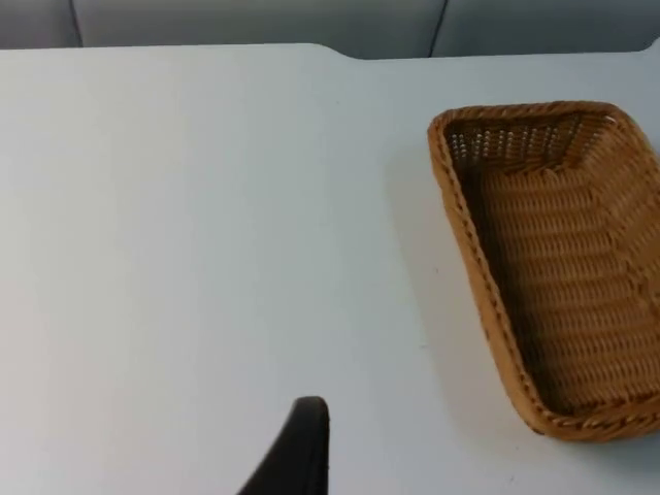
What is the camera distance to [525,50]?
807 mm

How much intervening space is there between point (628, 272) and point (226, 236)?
1.147 feet

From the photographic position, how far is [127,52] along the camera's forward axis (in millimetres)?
661

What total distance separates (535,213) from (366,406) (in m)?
0.246

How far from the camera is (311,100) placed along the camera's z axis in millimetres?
650

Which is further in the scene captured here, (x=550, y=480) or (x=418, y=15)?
(x=418, y=15)

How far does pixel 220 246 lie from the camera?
1.757 feet

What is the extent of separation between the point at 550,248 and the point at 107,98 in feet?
1.443

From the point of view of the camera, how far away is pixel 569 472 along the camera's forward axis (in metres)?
0.458

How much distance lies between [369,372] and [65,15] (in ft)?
1.686

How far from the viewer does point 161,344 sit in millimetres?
479

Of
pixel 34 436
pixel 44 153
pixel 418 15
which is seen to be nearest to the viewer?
pixel 34 436

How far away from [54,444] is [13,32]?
0.487 metres

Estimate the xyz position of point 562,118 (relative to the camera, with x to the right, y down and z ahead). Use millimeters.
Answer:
(209, -129, 584)

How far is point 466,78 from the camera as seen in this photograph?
0.694 m

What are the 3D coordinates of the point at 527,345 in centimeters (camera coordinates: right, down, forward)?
(15.3, 6.9, 50.4)

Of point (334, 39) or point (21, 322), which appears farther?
point (334, 39)

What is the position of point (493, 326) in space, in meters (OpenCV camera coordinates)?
(0.118, 0.050, 0.468)

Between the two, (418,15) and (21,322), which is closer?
(21,322)

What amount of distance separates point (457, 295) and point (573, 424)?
0.146 meters

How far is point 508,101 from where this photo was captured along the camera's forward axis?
2.232 feet

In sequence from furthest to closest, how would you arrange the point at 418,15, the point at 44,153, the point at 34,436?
the point at 418,15 → the point at 44,153 → the point at 34,436

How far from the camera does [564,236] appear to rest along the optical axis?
567 mm
